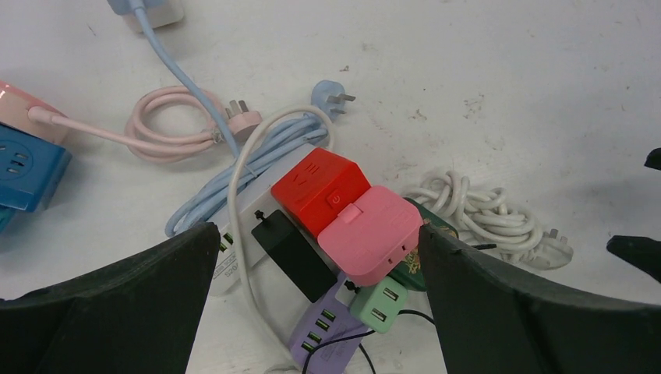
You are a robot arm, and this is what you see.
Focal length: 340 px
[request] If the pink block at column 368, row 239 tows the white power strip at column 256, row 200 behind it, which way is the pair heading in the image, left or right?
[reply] right
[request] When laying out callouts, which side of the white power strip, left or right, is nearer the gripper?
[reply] right
